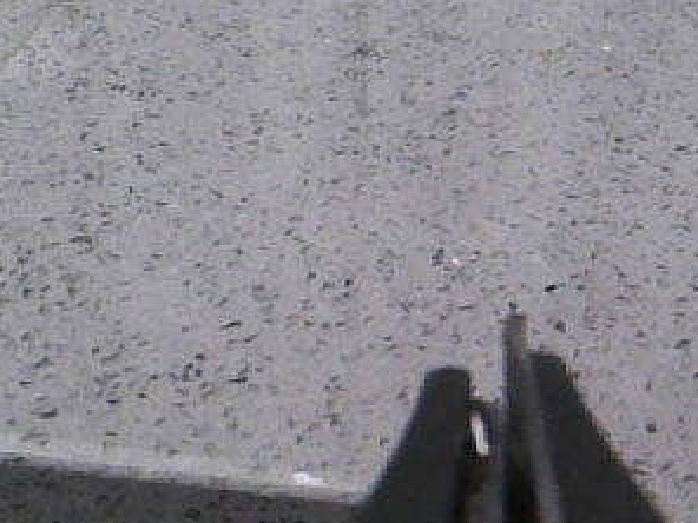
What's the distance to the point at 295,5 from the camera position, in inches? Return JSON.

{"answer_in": 12.8}

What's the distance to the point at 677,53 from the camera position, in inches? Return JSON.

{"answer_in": 12.3}

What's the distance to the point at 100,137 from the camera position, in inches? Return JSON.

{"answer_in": 10.6}

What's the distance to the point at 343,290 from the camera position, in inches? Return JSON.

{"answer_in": 9.0}

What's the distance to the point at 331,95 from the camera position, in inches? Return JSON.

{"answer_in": 11.3}

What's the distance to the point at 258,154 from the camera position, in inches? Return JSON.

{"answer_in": 10.5}

